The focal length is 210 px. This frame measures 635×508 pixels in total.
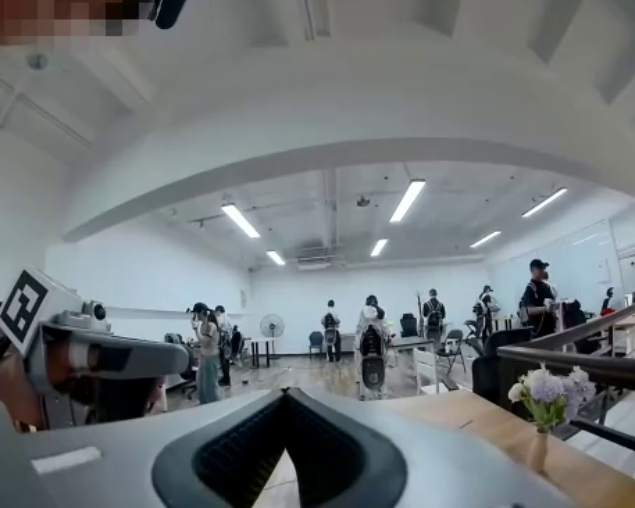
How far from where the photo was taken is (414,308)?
231.55 inches

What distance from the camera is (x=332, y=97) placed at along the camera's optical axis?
3.993 ft

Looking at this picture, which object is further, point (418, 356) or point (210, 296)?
point (210, 296)

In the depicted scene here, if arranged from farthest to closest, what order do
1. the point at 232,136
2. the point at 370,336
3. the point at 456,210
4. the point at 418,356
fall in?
the point at 456,210 → the point at 370,336 → the point at 418,356 → the point at 232,136

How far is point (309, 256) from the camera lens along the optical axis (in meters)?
6.143

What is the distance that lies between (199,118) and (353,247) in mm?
5335

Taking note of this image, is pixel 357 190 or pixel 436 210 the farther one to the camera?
pixel 436 210

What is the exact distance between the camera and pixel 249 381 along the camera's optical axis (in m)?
3.697

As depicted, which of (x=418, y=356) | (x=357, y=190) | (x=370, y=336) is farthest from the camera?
(x=357, y=190)

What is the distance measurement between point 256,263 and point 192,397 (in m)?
4.072

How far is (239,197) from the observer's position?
3.606 m

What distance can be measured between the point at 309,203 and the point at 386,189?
1.638 m

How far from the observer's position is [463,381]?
2800mm

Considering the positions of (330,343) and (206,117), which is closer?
(206,117)

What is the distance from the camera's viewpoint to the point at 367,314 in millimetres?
2778

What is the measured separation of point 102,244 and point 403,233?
695.9 cm

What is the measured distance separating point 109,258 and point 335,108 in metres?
3.108

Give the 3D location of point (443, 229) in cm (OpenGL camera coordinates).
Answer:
(396.9, 84.7, -625.8)

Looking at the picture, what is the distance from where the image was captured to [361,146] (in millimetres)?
1161

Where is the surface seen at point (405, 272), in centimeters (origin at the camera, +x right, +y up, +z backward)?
(262.2, -51.0, -610.4)

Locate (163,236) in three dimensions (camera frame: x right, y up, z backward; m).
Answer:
(-2.712, 0.396, -3.169)

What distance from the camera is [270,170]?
1257 mm

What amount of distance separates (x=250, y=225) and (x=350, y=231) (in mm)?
3189
